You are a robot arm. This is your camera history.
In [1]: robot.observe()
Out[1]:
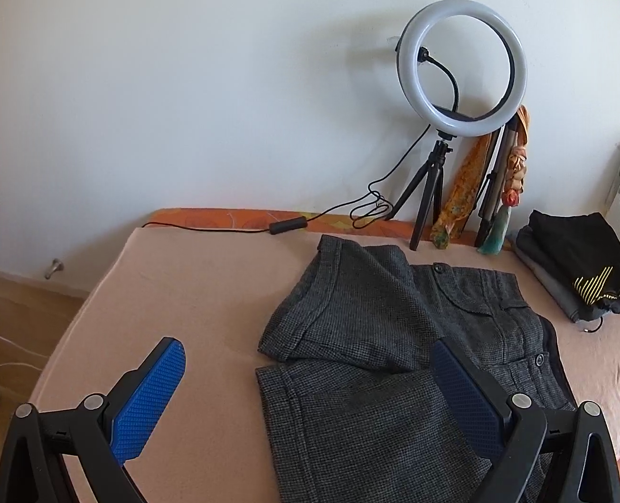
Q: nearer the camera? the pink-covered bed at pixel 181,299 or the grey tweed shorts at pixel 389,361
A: grey tweed shorts
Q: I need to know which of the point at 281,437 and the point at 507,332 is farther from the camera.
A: point at 507,332
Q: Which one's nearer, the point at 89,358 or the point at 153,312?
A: point at 89,358
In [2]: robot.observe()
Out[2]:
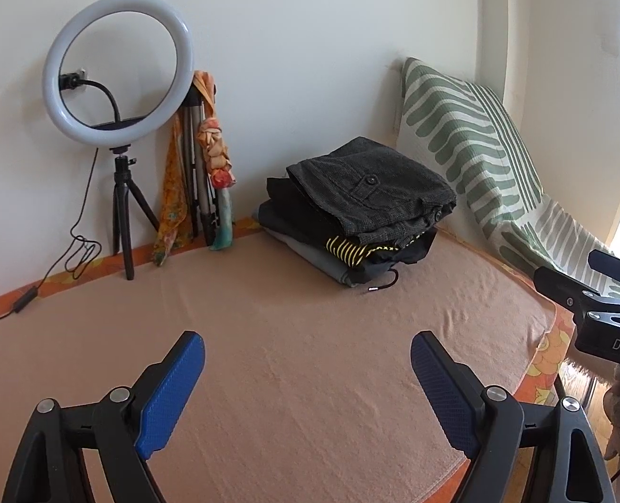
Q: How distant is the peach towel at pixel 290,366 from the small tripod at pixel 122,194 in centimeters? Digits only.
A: 37.8
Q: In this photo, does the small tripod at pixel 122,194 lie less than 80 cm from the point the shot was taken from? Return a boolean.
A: true
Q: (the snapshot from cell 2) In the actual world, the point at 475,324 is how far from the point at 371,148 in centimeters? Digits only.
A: 36.0
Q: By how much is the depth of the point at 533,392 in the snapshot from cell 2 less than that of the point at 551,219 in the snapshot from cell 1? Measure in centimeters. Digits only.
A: 20.6
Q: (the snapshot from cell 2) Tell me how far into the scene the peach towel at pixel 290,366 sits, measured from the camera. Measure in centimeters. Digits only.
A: 31.8
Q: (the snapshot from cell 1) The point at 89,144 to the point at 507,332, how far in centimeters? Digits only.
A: 84.9
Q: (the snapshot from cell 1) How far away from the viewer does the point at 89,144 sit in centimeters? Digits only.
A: 48.2
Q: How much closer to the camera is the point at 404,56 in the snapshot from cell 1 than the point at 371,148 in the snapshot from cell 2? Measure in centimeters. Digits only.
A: 16.9
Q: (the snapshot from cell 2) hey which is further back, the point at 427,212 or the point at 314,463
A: point at 427,212
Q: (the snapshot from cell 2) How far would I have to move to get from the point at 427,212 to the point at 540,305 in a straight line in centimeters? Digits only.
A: 29.2
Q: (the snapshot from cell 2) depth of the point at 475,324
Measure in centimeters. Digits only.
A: 38.0
